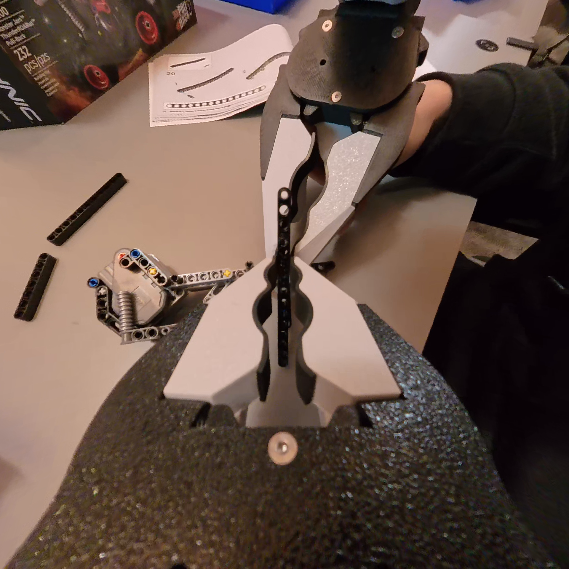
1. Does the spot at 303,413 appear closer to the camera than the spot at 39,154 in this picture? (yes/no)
yes
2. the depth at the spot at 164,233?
approximately 217 mm
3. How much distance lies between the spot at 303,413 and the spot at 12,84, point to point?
approximately 390 mm
